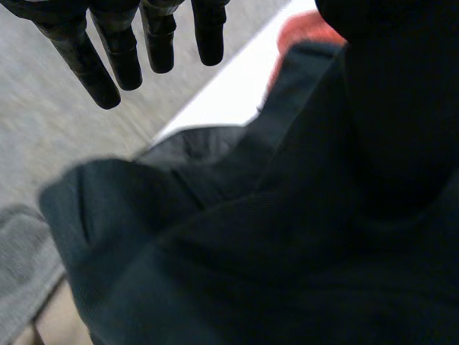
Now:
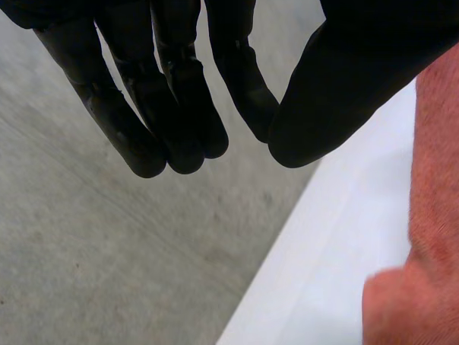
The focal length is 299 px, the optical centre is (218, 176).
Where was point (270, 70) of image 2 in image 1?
out of view
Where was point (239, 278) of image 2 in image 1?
[149, 124]
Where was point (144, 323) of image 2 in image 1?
[34, 140]
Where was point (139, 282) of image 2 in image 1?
[32, 96]
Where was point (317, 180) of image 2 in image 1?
[249, 49]
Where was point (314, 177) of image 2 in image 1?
[247, 47]
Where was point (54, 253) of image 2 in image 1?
out of view
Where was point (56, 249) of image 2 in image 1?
out of view
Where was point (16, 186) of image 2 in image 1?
out of view
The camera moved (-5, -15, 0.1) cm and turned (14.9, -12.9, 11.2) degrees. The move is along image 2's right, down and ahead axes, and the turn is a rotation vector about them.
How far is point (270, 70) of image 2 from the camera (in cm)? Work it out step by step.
Same point in image 1: out of view, so can't triangulate
Depth by eye ~ 78.3 cm
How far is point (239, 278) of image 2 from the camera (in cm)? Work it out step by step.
Same point in image 1: (149, 124)
Lens distortion: small
Corrected for the turn = (149, 124) rotated by (-14.9, 12.9, -11.2) degrees = (217, 210)
Shift in y = 210 - 278 = -68 px
Pixels from centre = 210 - 176 = 34 px
Depth = (focal length * move down - pixels from centre * move ahead) / shift = (299 * (-15) - 34 * 0.1) / (-68) = (-4485 - 3.4) / (-68) = -4488.4 / (-68) = 66.0 cm
